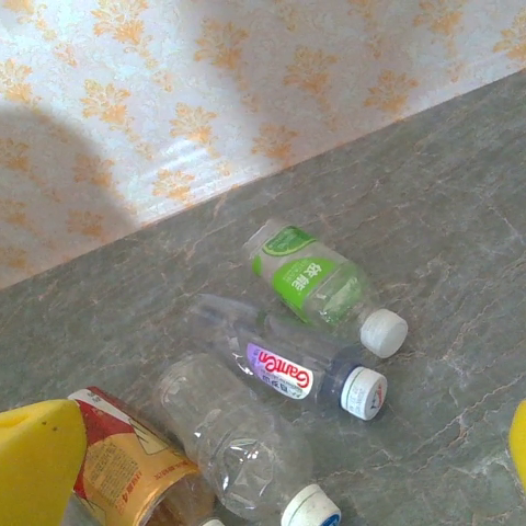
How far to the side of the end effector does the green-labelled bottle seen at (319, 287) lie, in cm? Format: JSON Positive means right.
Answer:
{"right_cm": 1.7}
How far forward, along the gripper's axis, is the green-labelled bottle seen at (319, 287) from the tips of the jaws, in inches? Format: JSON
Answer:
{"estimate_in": 8.4}
